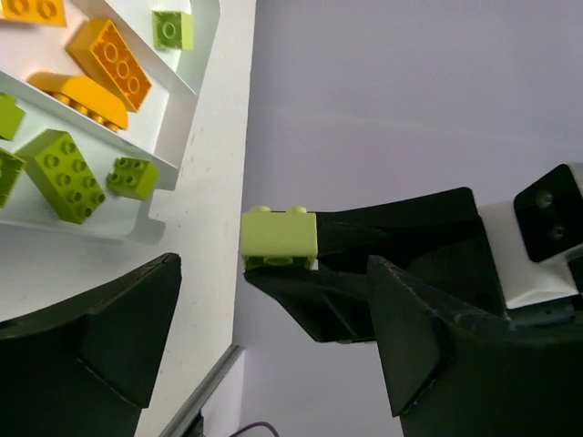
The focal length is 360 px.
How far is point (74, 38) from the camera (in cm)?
25.7
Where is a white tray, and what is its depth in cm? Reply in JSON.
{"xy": [158, 134], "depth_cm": 36.9}
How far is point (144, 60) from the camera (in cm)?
31.4
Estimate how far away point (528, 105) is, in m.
0.520
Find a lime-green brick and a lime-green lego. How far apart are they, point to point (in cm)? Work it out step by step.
Lime-green brick: at (276, 238), depth ≈ 16.4 cm
Lime-green lego: at (57, 168), depth ≈ 24.5 cm
Offset in the image plane ≈ 15.9 cm
Depth offset = 24.5 − 16.4 = 8.1 cm
Distance = √(offset in the image plane² + depth offset²) = √(15.9² + 8.1²) = 17.8 cm
